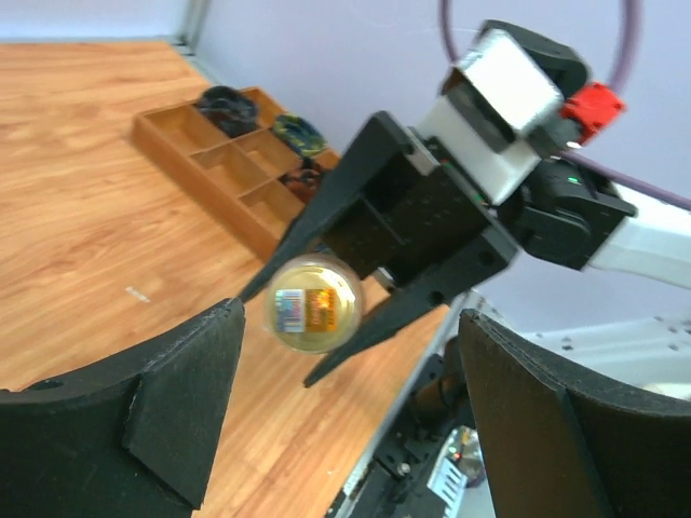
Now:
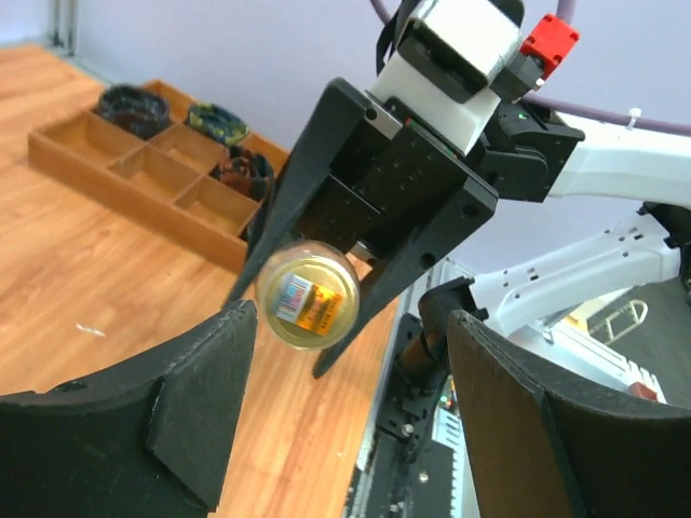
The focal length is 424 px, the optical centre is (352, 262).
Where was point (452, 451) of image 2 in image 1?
[446, 505]
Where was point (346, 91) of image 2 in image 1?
[387, 124]
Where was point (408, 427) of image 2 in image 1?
[405, 467]
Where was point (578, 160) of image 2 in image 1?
[626, 235]
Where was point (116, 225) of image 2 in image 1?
[185, 207]
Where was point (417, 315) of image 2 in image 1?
[442, 357]
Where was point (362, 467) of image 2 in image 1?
[347, 492]
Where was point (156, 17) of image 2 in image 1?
[269, 33]
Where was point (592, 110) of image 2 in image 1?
[652, 188]
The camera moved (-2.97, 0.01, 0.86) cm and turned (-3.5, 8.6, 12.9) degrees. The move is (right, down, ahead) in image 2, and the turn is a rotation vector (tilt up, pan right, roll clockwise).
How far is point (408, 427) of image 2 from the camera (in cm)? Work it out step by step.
Match in image 1: (405, 467)
Lens distortion: small
With the camera's turn undone = (405, 467) rotated by (3.5, -8.6, -12.9) degrees = (381, 424)
Disparity in x = 381 - 408 = -27 px
Pixels from centre = 381 - 352 = 29 px
Depth = (focal length · move right - pixels from centre · move ahead) / disparity = (424 · (-2.97) - 29 · 0.86) / (-27) = (-1259.28 - 24.94) / (-27) = -1284.22 / (-27) = 47.6 cm
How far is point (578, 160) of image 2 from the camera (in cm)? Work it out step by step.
Match in image 1: (626, 235)
Lens distortion: small
With the camera's turn undone = (626, 235) rotated by (3.5, -8.6, -12.9) degrees = (531, 162)
Disparity in x = 531 - 578 = -47 px
Pixels from centre = 531 - 352 = 179 px
Depth = (focal length · move right - pixels from centre · move ahead) / disparity = (424 · (-2.97) - 179 · 0.86) / (-47) = (-1259.28 - 153.94) / (-47) = -1413.22 / (-47) = 30.1 cm
